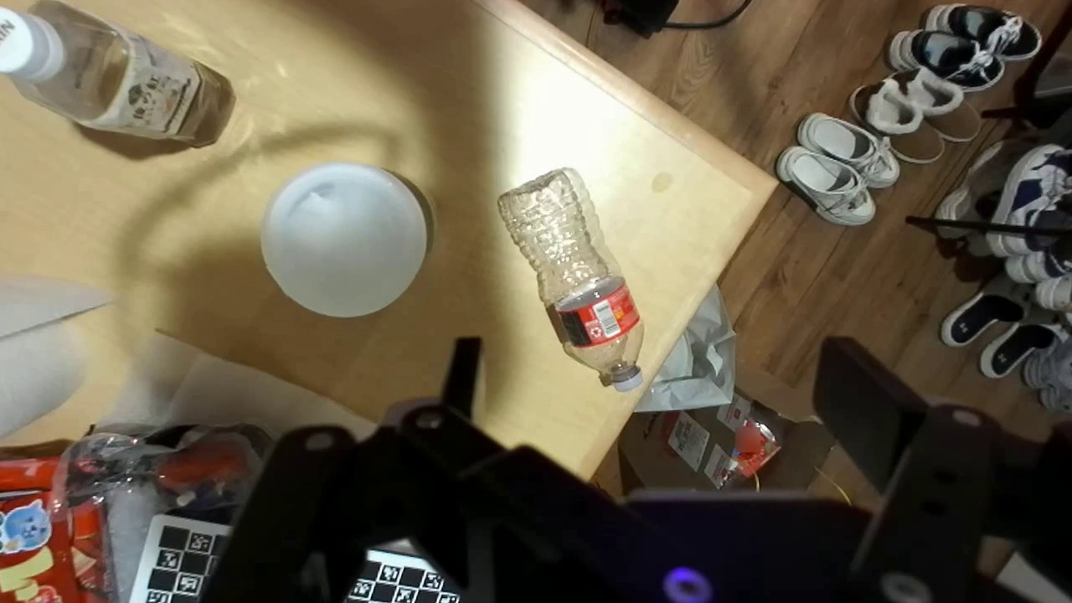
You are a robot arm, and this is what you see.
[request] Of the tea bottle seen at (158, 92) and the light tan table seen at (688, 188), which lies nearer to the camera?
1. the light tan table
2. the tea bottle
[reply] 2. the tea bottle
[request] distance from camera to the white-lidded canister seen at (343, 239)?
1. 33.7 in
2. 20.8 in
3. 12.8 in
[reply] 3. 12.8 in
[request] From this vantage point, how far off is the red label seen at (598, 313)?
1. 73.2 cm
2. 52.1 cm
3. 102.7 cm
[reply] 2. 52.1 cm
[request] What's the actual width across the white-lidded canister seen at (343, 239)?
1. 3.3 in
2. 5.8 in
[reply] 1. 3.3 in
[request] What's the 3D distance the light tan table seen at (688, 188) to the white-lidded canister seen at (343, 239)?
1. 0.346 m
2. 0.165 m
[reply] 1. 0.346 m
